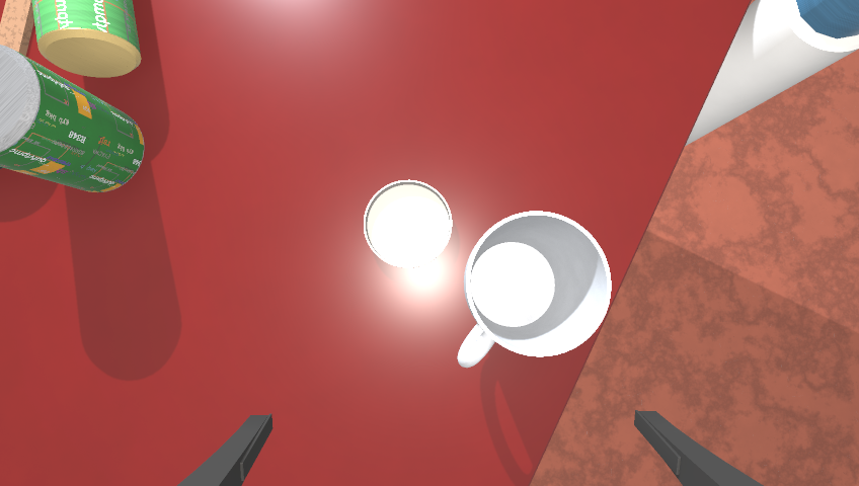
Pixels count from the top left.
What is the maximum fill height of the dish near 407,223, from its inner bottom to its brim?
9 mm

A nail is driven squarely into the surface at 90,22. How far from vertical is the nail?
37°

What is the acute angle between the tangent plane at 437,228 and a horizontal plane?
0°

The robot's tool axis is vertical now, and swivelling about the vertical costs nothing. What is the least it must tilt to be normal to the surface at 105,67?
90°

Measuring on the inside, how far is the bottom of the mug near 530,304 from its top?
89 mm

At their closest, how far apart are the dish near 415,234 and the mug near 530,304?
24 mm

